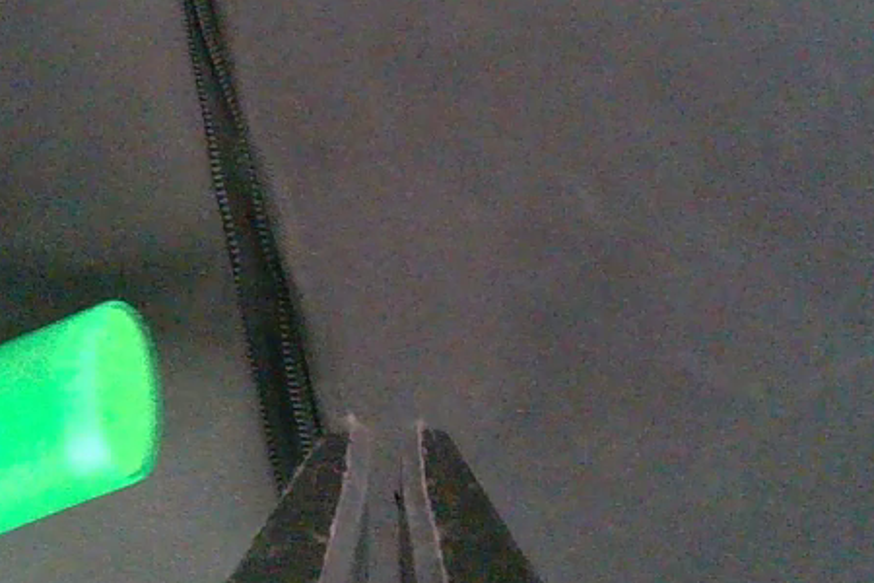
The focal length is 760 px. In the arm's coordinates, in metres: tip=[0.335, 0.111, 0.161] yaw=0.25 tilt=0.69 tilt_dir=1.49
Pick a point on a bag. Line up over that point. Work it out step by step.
Bag: at (626, 123)
Spot straight below the gripper: (296, 418)
Gap right in the image: about 0.082 m
Gap up in the image: about 0.073 m
Image right, in the arm's axes = (cos(yaw), sin(yaw)) = (cos(0.25), sin(0.25)) = (0.969, 0.247)
Image up, in the arm's axes = (-sin(yaw), cos(yaw)) = (-0.247, 0.969)
Move = gap right * image right + gap up * image up = 0.082 * (0.969, 0.247) + 0.073 * (-0.247, 0.969) = (0.061, 0.091) m
Target = tip + move = (0.335, 0.111) + (0.061, 0.091) = (0.396, 0.202) m
Length of the move = sqrt(0.061^2 + 0.091^2) = 0.110 m
Lined up already (within 0.02 m)? 0.110 >= 0.02, so no
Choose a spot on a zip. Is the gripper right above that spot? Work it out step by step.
Zip: at (230, 201)
Spot straight below the gripper: (296, 418)
Gap right in the image: about -0.017 m
Gap up in the image: about 0.047 m
Image right, in the arm's axes = (cos(yaw), sin(yaw)) = (cos(0.25), sin(0.25)) = (0.969, 0.247)
Image up, in the arm's axes = (-sin(yaw), cos(yaw)) = (-0.247, 0.969)
Move = gap right * image right + gap up * image up = -0.017 * (0.969, 0.247) + 0.047 * (-0.247, 0.969) = (-0.028, 0.041) m
Target = tip + move = (0.335, 0.111) + (-0.028, 0.041) = (0.307, 0.152) m
Length of the move = sqrt((-0.028)^2 + 0.041^2) = 0.050 m
Lined up (within 0.02 m)? 0.050 >= 0.02, so no
